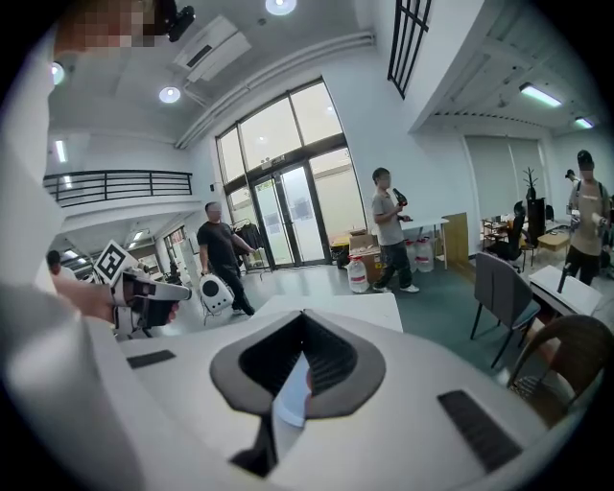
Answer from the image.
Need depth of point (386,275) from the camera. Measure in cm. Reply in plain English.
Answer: Measured from the camera, point (386,275) is 177 cm away.
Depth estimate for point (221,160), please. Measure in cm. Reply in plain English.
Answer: Along the camera's viewing axis, point (221,160) is 381 cm out.
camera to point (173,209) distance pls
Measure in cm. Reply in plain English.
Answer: The range from the camera to point (173,209) is 314 cm.
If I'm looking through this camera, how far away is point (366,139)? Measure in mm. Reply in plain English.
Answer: From the viewpoint of this photo, point (366,139) is 2325 mm away.
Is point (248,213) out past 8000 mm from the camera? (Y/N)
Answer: N
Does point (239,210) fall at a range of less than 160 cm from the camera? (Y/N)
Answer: N
